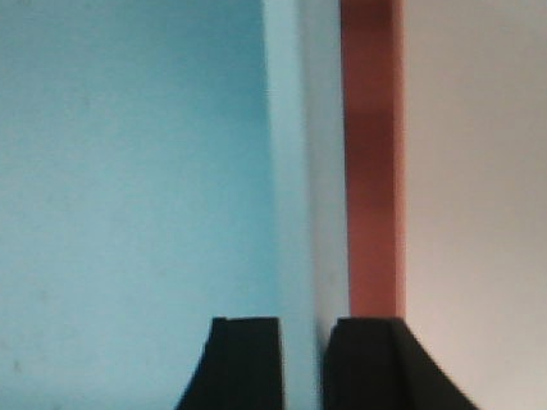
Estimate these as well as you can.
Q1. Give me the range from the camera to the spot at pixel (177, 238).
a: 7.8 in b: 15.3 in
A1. a

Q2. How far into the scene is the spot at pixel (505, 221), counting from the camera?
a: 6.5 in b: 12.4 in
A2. b

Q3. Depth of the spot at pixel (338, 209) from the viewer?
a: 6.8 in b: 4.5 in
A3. a

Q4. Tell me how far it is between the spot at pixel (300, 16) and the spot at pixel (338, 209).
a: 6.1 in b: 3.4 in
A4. b

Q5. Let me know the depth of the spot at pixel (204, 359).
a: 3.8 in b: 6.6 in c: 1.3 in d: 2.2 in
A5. a

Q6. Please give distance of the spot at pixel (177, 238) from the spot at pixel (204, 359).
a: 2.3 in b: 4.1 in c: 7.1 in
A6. b

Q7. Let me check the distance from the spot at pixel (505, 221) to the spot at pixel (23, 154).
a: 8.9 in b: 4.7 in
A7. a

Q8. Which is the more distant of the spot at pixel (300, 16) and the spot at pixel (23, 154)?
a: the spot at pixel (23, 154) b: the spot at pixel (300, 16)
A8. a

